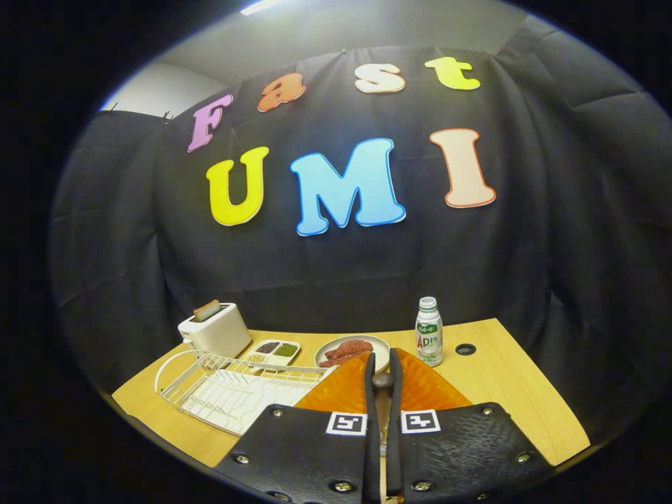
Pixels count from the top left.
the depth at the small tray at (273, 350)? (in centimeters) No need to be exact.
63 centimeters, roughly.

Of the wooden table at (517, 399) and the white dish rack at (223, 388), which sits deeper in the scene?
The white dish rack is the more distant one.

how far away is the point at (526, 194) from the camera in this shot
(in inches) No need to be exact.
I'd estimate 21 inches.

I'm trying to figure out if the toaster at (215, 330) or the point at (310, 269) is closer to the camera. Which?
The toaster at (215, 330) is closer.

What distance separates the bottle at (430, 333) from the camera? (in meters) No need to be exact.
Looks like 0.42 meters.

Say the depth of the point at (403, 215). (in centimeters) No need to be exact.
Estimated at 64 centimeters.

